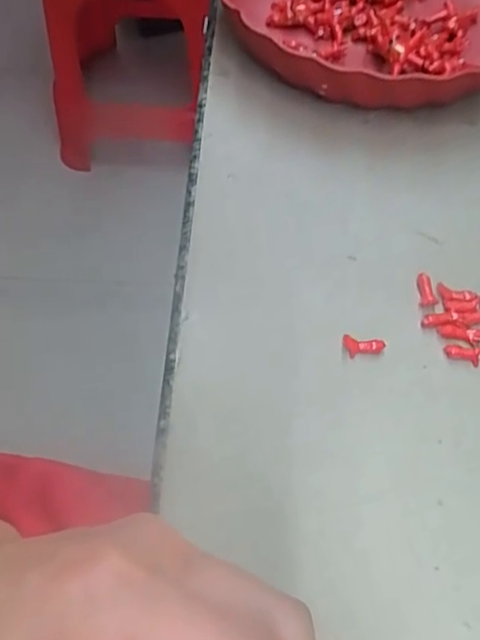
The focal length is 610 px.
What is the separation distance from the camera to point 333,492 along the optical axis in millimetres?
292

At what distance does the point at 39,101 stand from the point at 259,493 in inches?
55.51

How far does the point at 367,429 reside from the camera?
1.006ft

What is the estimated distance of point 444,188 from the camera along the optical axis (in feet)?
1.247

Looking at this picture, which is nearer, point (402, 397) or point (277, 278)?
point (402, 397)

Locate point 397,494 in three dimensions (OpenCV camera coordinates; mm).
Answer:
(76, 84, 291)

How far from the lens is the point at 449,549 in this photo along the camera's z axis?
0.278m

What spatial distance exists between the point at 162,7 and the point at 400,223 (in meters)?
1.186

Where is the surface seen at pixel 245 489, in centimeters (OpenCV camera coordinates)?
(0.3, 8.2, 29.4)

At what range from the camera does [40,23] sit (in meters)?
1.239

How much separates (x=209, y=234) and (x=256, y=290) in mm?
47

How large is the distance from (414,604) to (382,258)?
0.184 meters

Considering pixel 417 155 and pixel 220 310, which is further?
pixel 417 155

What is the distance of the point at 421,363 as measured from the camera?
1.054ft

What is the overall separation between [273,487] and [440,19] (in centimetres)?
35.4

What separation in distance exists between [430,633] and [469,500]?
63 millimetres

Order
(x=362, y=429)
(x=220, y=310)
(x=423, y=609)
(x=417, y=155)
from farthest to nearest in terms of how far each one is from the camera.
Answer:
(x=417, y=155) → (x=220, y=310) → (x=362, y=429) → (x=423, y=609)

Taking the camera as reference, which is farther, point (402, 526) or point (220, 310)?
point (220, 310)

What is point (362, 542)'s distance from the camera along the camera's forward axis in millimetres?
279

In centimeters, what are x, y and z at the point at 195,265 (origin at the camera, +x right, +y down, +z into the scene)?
(-2.6, -3.1, 35.4)

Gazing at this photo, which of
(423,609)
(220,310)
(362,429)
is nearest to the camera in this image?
(423,609)

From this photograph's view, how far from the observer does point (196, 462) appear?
0.298 m

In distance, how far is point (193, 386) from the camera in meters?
0.314
